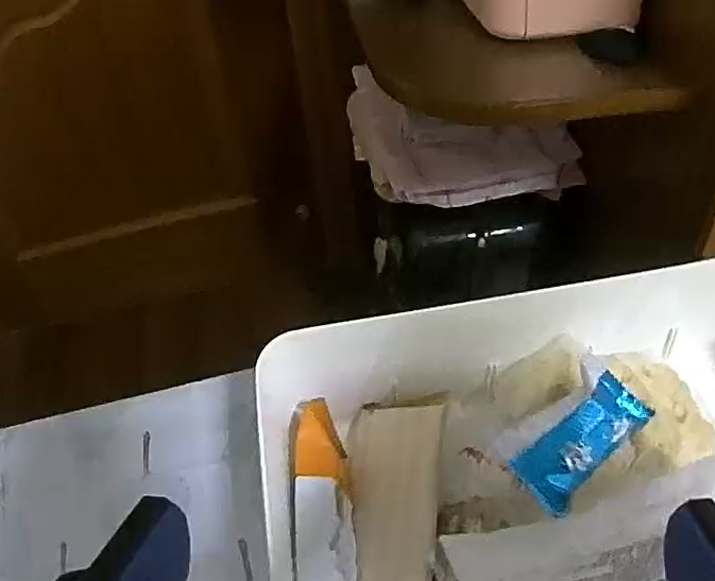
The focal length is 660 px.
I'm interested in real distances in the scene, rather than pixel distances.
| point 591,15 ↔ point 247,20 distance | 61.7 centimeters |
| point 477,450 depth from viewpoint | 33.3 centimeters |
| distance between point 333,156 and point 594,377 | 94.8 centimeters |
